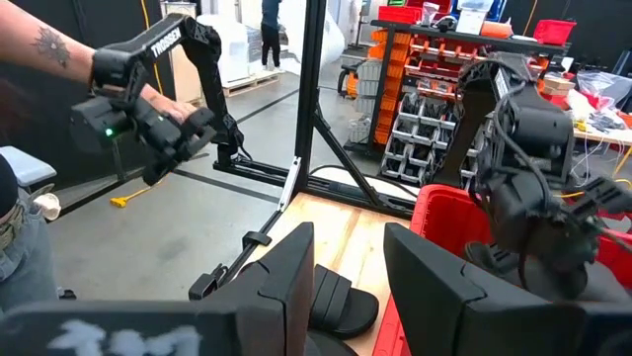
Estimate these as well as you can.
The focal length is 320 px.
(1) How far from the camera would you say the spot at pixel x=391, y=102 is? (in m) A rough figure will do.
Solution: 2.49 metres.
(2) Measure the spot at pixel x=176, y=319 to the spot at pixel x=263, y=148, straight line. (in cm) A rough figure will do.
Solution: 280 centimetres.
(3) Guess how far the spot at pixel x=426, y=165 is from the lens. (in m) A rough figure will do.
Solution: 2.33 metres.
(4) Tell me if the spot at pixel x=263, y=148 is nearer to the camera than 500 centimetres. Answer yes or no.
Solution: Yes.
